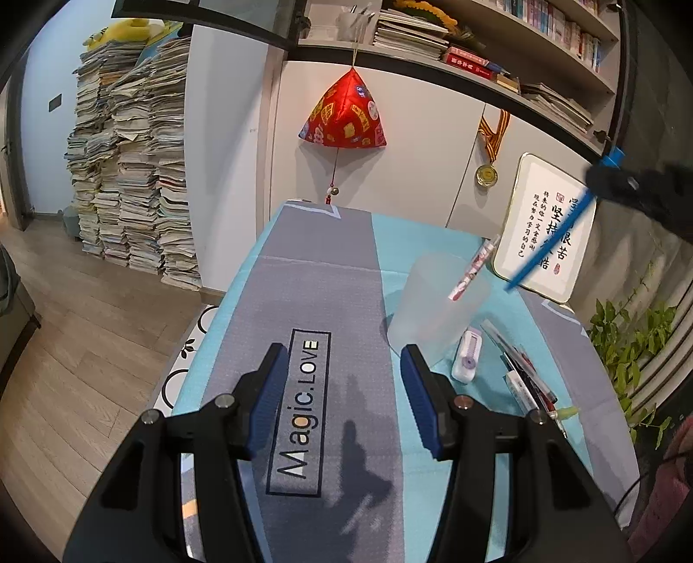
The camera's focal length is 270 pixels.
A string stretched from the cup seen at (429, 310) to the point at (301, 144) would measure 23.1in.
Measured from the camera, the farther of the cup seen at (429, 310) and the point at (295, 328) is the point at (295, 328).
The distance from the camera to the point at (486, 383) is 9.7in.
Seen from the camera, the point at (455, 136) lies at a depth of 22.4in.
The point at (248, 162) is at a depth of 23.4in.
